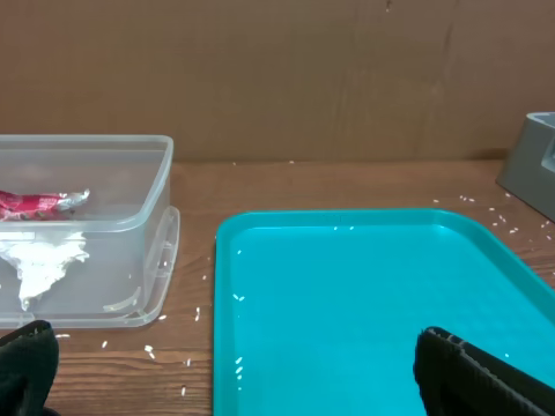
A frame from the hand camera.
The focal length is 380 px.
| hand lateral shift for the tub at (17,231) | 15.1 centimeters to the left |
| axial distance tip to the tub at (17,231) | 15.3 centimeters |
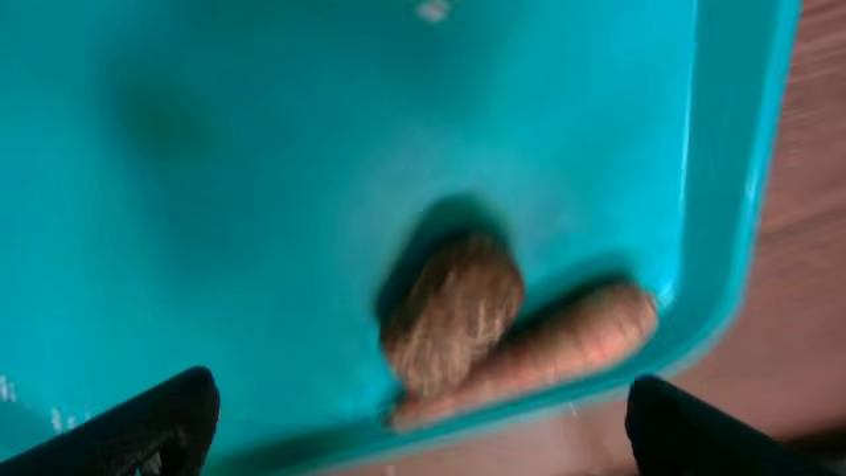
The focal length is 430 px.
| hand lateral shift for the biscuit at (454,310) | 1.0 centimeters to the right |
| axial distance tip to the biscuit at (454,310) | 4.0 centimeters |
